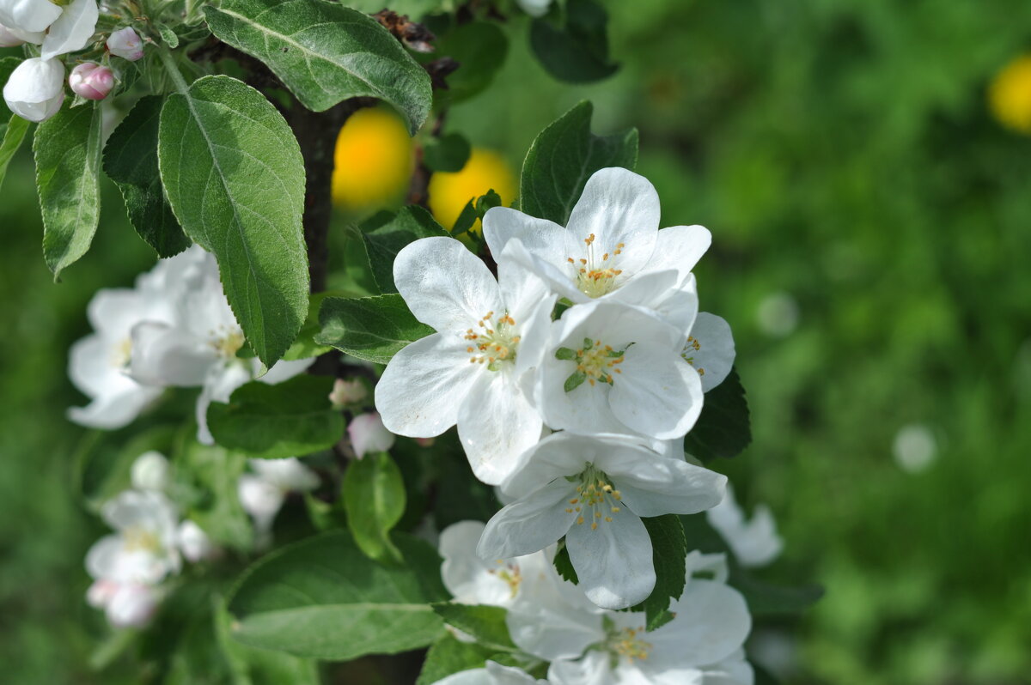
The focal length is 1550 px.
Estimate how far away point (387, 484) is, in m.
0.334
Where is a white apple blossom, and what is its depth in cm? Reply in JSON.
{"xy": [597, 509], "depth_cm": 29.3}
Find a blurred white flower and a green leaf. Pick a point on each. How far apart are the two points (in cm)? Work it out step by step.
Blurred white flower: pixel (199, 342), depth ≈ 35.7 cm
Green leaf: pixel (240, 202), depth ≈ 28.3 cm
Offset across the image ≈ 3.4 cm
Depth offset = 35.7 - 28.3 = 7.4 cm
Distance = √(offset across the image² + depth offset²) = √(3.4² + 7.4²) = 8.1 cm
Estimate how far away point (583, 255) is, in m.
0.297
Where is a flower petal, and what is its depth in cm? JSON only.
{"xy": [663, 484], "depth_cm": 27.7}
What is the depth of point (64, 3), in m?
0.283
